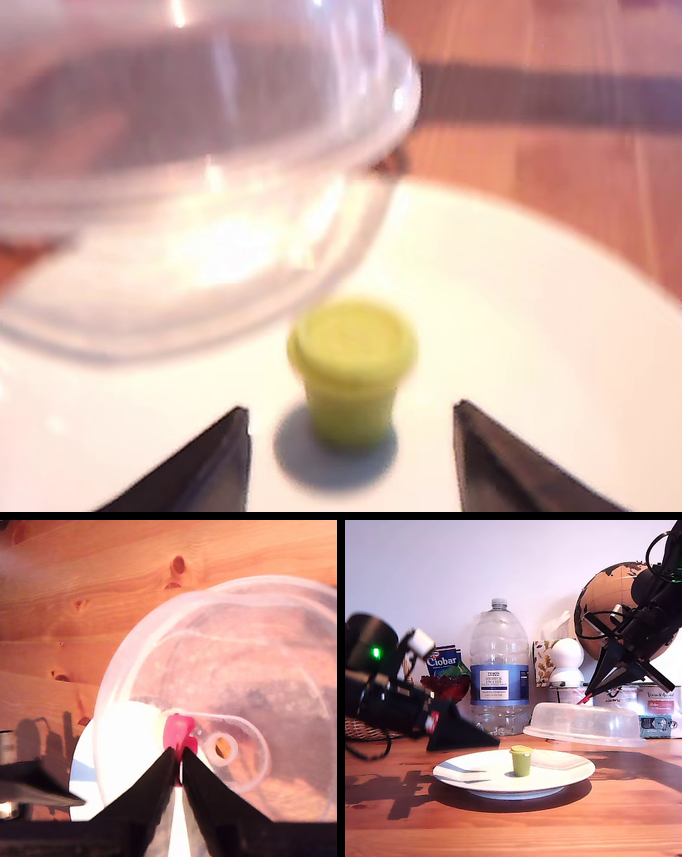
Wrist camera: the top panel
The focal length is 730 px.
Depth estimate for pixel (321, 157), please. 21 centimetres
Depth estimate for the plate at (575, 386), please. 20 centimetres
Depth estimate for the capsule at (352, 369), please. 16 centimetres
